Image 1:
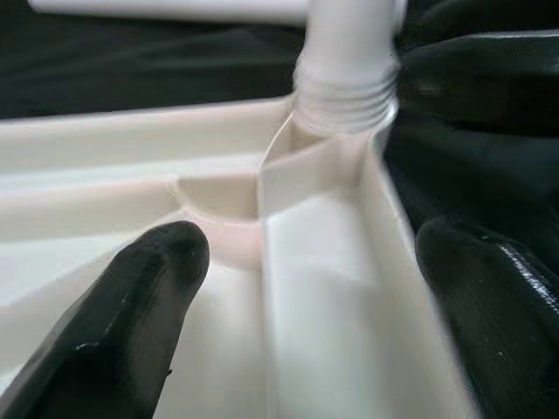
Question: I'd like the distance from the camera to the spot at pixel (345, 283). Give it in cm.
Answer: That's 14.2 cm.

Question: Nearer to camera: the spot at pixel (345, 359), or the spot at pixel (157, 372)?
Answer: The spot at pixel (157, 372), I think.

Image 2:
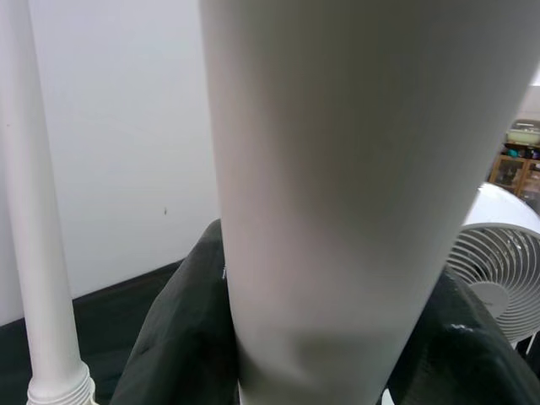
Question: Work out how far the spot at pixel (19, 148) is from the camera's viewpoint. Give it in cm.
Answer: 36.7 cm.

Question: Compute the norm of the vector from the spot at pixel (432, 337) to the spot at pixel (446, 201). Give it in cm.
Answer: 2.4 cm

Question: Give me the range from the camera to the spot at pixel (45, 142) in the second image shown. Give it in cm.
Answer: It's roughly 38.5 cm from the lens.

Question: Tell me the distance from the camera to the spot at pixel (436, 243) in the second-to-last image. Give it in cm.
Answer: I'd estimate 8.9 cm.

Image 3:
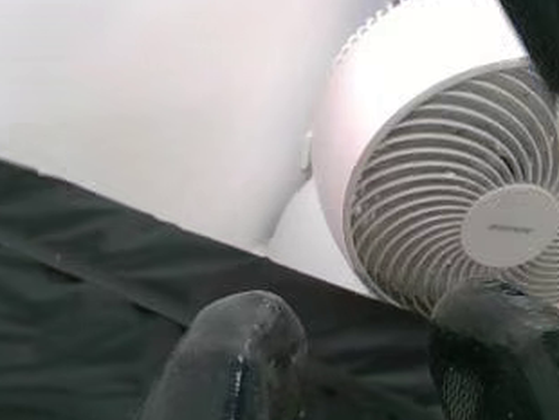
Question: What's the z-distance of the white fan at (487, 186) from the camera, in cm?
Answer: Estimated at 51.2 cm.

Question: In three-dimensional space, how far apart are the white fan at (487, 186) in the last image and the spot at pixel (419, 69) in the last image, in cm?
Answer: It's about 9.6 cm.

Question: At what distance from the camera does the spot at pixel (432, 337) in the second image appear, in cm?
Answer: 5.9 cm, roughly.

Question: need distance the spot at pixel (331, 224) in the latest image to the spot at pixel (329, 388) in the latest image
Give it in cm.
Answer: I'd say 13.8 cm.

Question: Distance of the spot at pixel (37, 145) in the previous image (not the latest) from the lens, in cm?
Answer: It's about 37.9 cm away.

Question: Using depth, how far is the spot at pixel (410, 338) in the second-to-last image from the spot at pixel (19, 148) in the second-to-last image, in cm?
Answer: It comes to 43.3 cm.

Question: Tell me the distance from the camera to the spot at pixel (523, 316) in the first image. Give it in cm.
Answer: 6.2 cm or so.

